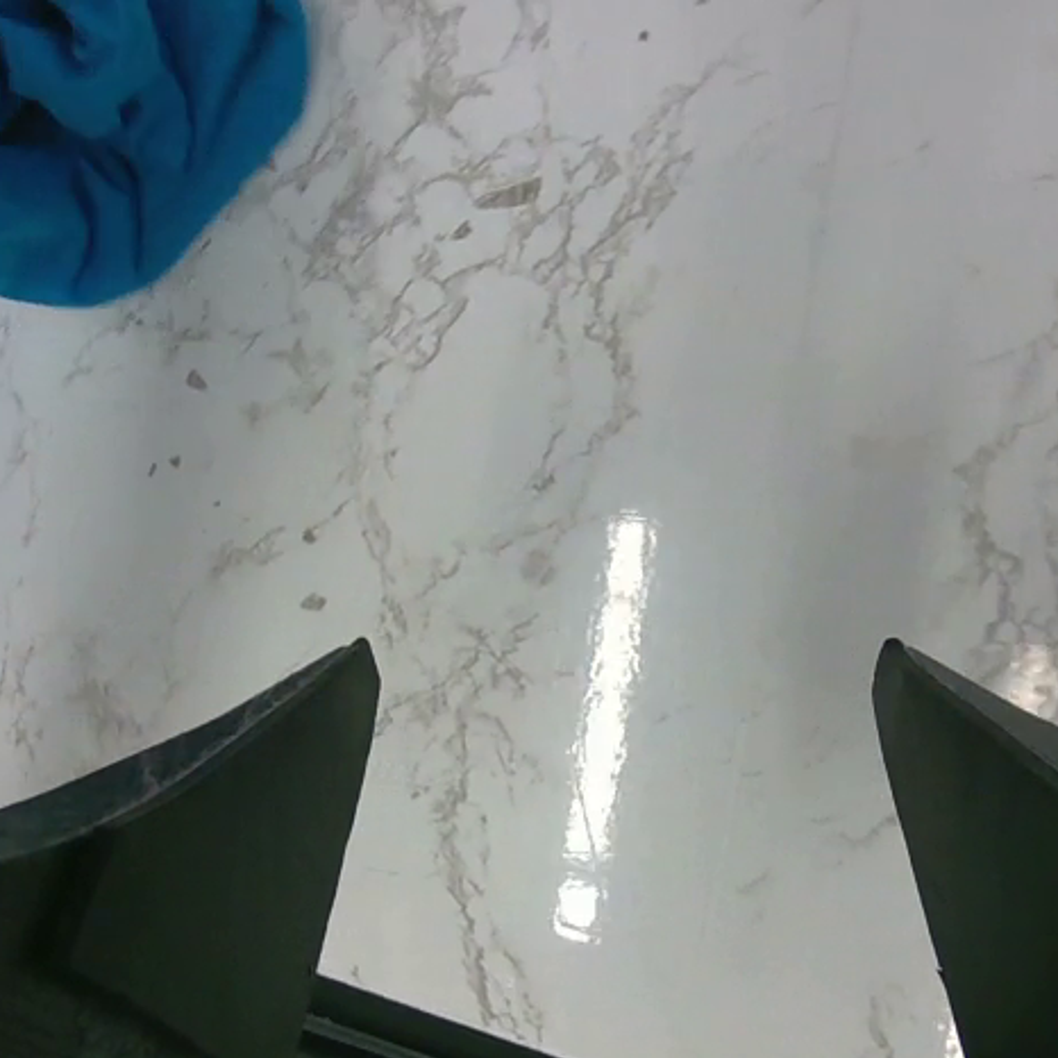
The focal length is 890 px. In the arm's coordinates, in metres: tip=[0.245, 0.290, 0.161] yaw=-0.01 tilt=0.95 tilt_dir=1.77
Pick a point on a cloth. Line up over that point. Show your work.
Cloth: at (85, 130)
Spot straight below the gripper: (759, 632)
Gap right in the image ≈ -0.236 m
Gap up in the image ≈ 0.186 m
Image right, in the arm's axes = (cos(yaw), sin(yaw)) = (cos(-0.01), sin(-0.01)) = (1.000, -0.010)
Image up, in the arm's axes = (-sin(yaw), cos(yaw)) = (0.010, 1.000)
Move = gap right × image right + gap up × image up = -0.236 × (1.000, -0.010) + 0.186 × (0.010, 1.000) = (-0.234, 0.188) m
Goal = tip + move = (0.245, 0.290) + (-0.234, 0.188) = (0.011, 0.478) m
Length of the move = √((-0.234)² + 0.188²) = 0.300 m
Lined up to begin with (within 0.02 m)? 0.300 ≥ 0.02, so no
